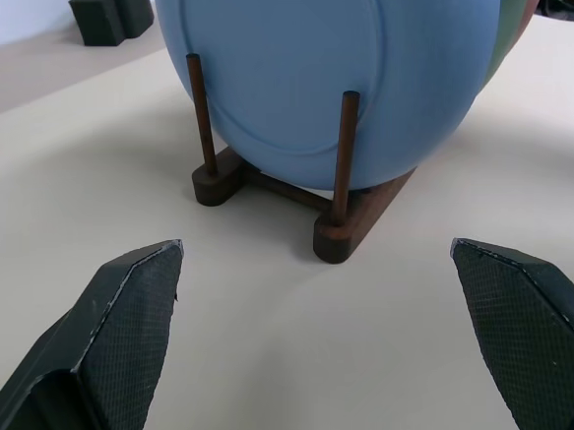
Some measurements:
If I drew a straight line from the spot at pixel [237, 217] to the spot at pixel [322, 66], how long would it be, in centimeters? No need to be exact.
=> approximately 11cm
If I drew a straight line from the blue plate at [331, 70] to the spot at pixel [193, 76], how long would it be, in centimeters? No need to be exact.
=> approximately 8cm
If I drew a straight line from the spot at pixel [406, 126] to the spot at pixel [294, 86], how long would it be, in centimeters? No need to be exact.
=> approximately 6cm
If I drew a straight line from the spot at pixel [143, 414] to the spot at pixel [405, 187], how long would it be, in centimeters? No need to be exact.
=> approximately 23cm
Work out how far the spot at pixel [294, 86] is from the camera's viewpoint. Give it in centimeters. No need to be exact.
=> approximately 19cm
